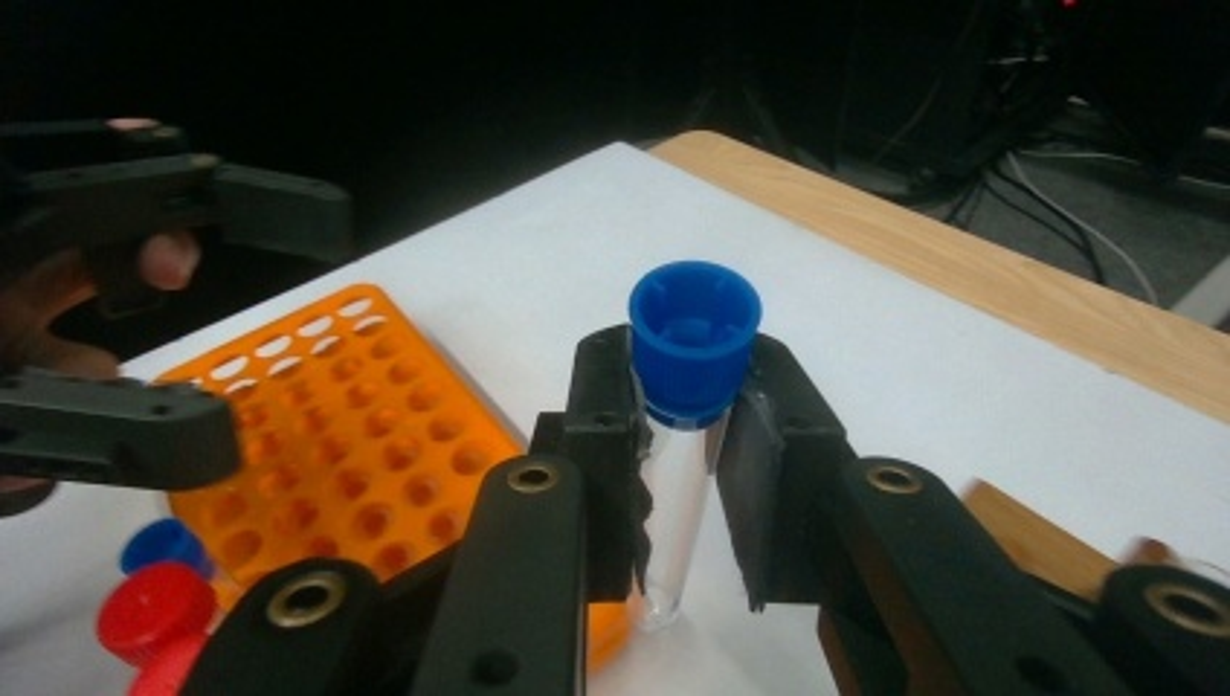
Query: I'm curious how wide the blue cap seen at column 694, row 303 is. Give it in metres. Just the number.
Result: 0.012
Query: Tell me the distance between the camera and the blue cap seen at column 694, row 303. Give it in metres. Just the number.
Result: 0.071
